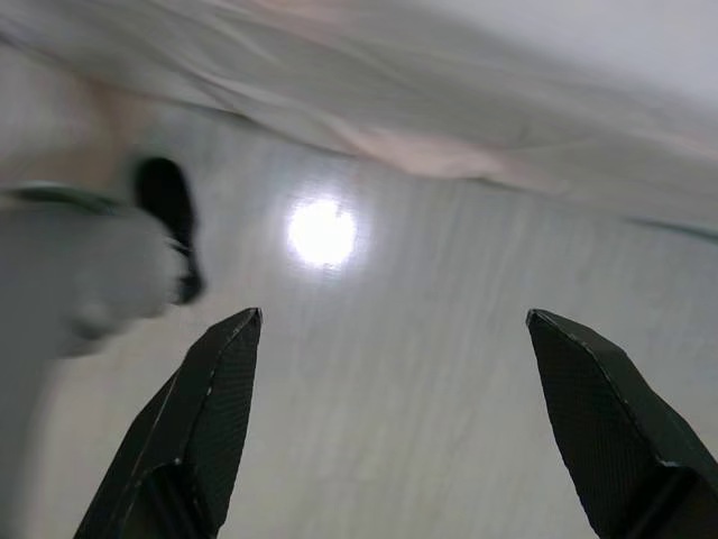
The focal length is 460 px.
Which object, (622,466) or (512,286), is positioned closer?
(622,466)

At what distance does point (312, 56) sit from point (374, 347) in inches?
19.24

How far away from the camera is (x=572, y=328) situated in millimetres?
95

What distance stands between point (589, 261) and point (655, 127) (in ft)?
1.828

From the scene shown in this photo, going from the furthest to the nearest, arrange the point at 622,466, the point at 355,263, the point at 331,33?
the point at 355,263, the point at 331,33, the point at 622,466

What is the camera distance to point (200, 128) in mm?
558

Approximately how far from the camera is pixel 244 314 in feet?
0.341

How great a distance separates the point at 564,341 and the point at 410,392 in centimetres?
62.8

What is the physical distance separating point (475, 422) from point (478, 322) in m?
0.168

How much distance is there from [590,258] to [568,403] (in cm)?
73.0

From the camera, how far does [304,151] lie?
1.948 ft

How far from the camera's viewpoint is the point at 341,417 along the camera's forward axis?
67.7cm

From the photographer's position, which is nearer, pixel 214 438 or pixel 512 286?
pixel 214 438

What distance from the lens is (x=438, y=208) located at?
0.656 m

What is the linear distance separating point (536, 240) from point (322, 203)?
1.108 feet

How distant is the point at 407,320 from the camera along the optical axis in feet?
2.202

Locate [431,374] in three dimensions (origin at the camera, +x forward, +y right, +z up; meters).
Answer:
(0.697, 0.110, -0.167)

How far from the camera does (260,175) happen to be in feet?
1.922

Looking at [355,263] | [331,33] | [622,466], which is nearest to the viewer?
[622,466]

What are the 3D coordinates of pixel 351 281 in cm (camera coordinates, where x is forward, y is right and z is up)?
(64.1, -1.1, -2.3)

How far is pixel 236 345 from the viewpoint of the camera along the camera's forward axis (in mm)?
91

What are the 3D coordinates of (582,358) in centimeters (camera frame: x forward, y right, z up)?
(8.7, 4.3, -1.8)
